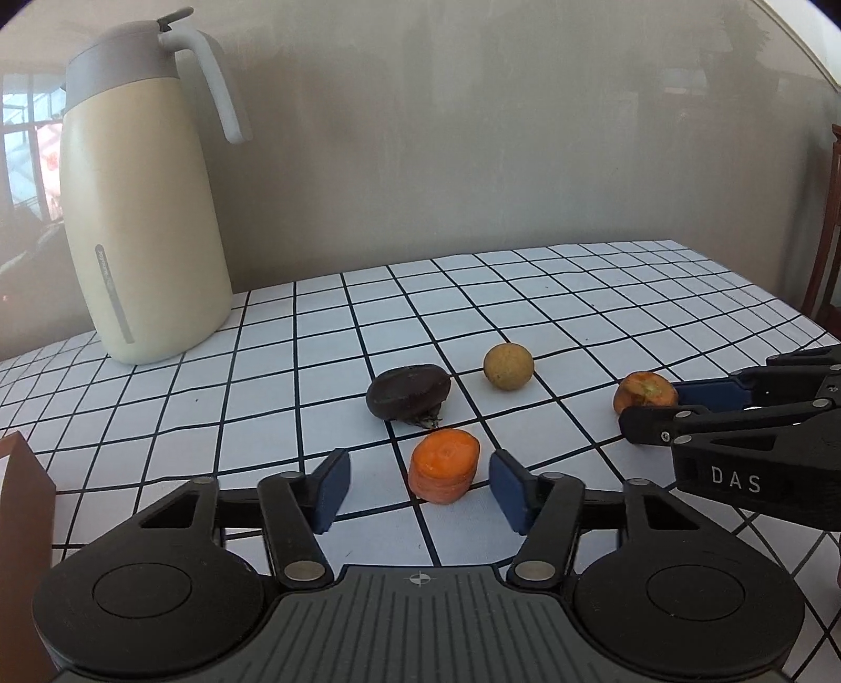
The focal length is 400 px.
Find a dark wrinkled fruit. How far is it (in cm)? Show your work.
Location: (410, 394)
Endpoints: (370, 385), (445, 398)
Span in pixels = √((445 − 370)² + (398 − 385)²) = 76 px
Actual span ≈ 3.8 cm
Distance = focal length × actual span / span in pixels = 400 × 3.8 / 76 = 20.0 cm
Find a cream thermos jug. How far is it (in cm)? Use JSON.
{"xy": [141, 228], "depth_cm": 21.0}
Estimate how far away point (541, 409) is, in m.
0.21
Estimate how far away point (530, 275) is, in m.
0.36
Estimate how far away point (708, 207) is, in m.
0.49
